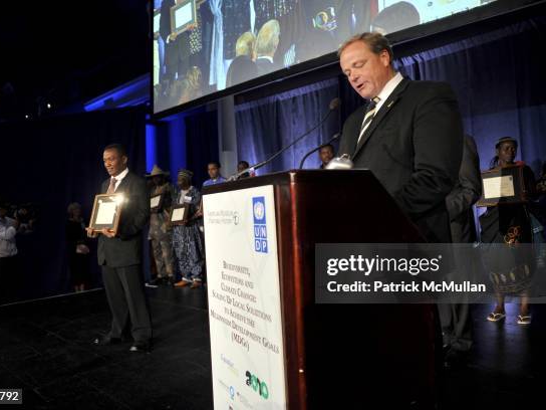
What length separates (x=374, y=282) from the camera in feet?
3.17

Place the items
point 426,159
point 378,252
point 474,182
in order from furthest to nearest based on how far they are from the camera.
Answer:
point 474,182, point 426,159, point 378,252

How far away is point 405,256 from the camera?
0.98 meters

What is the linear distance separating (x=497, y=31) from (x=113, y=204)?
169 inches

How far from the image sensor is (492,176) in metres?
3.41

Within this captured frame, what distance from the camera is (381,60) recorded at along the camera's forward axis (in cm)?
147

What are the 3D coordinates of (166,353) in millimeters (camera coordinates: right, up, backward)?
(-795, -1100, -3127)

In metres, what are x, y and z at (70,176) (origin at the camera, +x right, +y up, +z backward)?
(-3.98, 0.56, -8.22)

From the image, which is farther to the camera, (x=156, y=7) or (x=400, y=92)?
(x=156, y=7)

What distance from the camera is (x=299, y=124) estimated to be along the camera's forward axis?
6680mm

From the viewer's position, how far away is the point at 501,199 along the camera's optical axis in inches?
131

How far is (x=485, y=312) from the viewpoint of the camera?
3991 millimetres

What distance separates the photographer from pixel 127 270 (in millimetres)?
3229

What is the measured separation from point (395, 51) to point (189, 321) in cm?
365

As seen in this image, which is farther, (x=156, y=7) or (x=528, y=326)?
(x=156, y=7)

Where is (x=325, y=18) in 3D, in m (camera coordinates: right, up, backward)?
(0.53, 1.87, -4.29)

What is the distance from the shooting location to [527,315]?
3.50 metres

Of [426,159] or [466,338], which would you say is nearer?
[426,159]

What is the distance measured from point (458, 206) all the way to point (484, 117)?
2.72 meters

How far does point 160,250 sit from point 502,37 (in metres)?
5.53

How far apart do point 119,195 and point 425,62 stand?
4025mm

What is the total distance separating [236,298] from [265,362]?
0.19m

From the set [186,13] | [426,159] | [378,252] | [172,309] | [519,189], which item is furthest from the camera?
[186,13]
